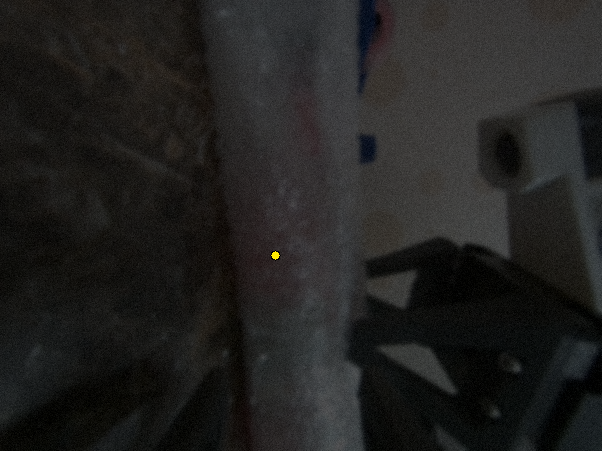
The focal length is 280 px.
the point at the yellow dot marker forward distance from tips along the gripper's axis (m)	0.03
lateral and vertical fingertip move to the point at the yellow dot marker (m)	0.01 to the left, 0.03 up
